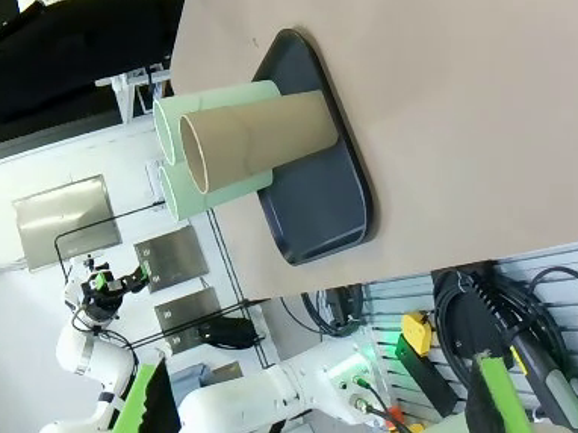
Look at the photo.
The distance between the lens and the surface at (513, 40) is 33 centimeters.
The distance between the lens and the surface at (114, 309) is 112 centimeters.
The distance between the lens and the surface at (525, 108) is 34 centimeters.
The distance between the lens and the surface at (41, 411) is 386 centimeters.
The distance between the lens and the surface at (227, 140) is 53 centimeters.
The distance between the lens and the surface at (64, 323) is 407 centimeters.
